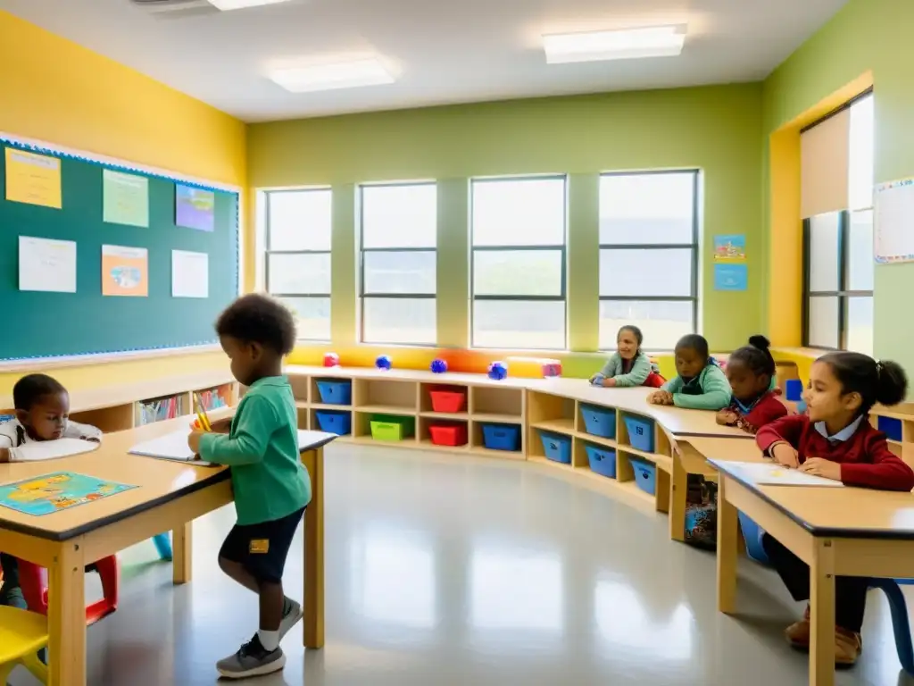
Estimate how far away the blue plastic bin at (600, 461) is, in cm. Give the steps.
Edge pixels: (586, 444), (615, 477)
True span ≈ 32.5 cm
Span in the image = √((615 − 586)² + (477 − 444)²) = 44 px
Focal length ≈ 630 px
Depth = focal length × true span ÷ span in the image = 630 × 32.5 ÷ 44 = 465.3 cm
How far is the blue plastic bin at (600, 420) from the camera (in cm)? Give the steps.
Edge pixels: (582, 419), (615, 419)
True span ≈ 24.9 cm
Span in the image = 615 − 582 = 33 px
Depth = focal length × true span ÷ span in the image = 630 × 24.9 ÷ 33 = 475.4 cm
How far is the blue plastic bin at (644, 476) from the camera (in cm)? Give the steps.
Edge pixels: (642, 458), (650, 494)
True span ≈ 24.9 cm
Span in the image = √((650 − 642)² + (494 − 458)²) = 37 px
Depth = focal length × true span ÷ span in the image = 630 × 24.9 ÷ 37 = 424.0 cm
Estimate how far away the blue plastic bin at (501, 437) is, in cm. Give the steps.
Edge pixels: (482, 437), (520, 437)
True span ≈ 32.7 cm
Span in the image = 520 − 482 = 38 px
Depth = focal length × true span ÷ span in the image = 630 × 32.7 ÷ 38 = 542.1 cm
